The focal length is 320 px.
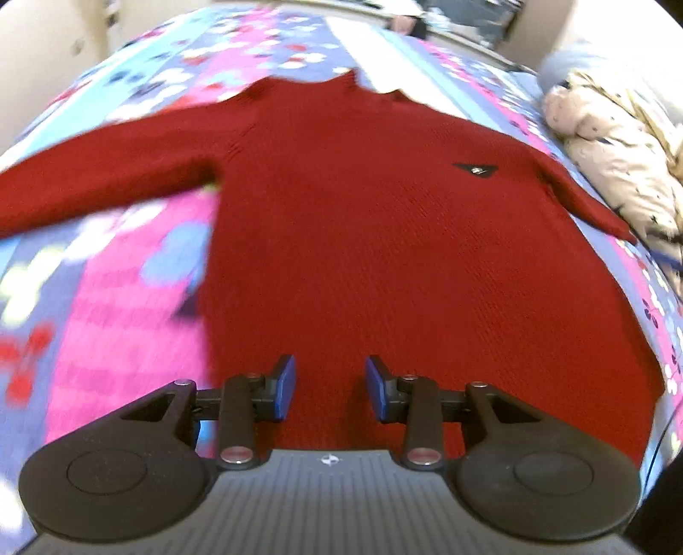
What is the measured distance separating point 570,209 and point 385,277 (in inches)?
16.53

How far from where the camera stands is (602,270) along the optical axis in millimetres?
315

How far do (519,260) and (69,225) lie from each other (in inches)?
16.16

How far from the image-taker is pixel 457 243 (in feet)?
0.86

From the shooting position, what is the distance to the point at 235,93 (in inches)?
14.97

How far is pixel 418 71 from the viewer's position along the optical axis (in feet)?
2.26

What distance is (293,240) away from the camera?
220 mm

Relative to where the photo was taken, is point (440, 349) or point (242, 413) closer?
point (242, 413)

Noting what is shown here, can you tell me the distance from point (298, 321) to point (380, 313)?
54mm

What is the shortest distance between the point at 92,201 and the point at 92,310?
10.6 cm

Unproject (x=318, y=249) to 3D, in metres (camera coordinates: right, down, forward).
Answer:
(-0.010, -0.025, 0.221)

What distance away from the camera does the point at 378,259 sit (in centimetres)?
22.9

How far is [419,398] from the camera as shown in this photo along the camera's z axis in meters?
0.09

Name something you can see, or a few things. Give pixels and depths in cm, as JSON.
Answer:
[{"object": "colourful patterned bedspread", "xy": [128, 308], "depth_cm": 17.3}, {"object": "small red knit sweater", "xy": [363, 222], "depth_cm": 24.7}]

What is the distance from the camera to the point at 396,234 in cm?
24.9

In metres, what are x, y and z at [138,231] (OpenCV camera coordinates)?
(-0.149, -0.042, 0.209)

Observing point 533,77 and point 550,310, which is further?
point 533,77

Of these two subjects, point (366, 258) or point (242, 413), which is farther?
point (366, 258)
